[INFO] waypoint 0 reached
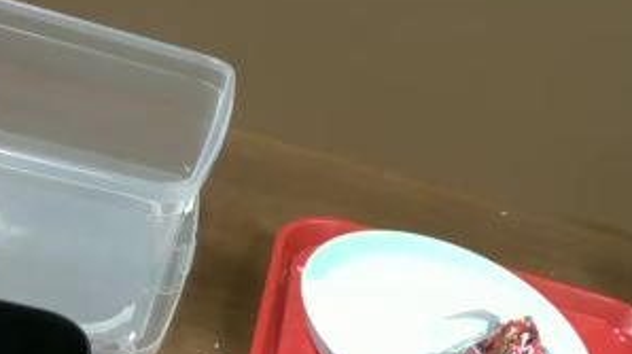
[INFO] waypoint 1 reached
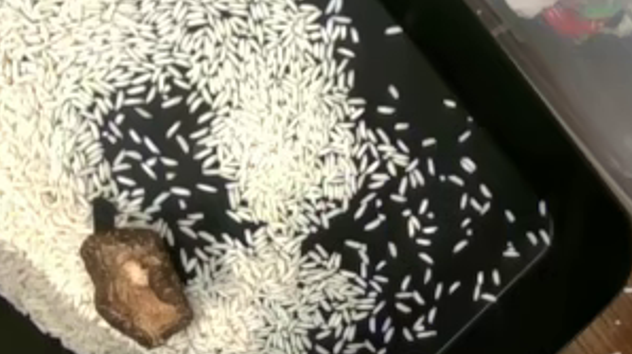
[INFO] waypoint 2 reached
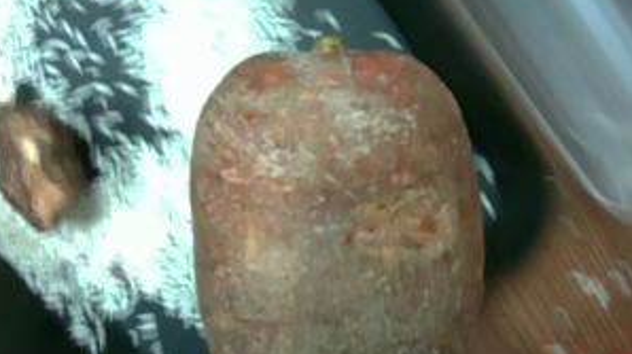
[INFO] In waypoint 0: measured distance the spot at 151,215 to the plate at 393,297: 19.0 cm
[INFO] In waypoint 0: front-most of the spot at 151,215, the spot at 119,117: the spot at 151,215
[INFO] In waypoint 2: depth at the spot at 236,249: 6.8 cm
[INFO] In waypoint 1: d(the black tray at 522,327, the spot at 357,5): 13.5 cm
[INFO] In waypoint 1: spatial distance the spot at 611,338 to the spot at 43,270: 23.2 cm
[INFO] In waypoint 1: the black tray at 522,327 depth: 25.8 cm
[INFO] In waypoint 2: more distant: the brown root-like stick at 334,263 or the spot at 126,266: the spot at 126,266
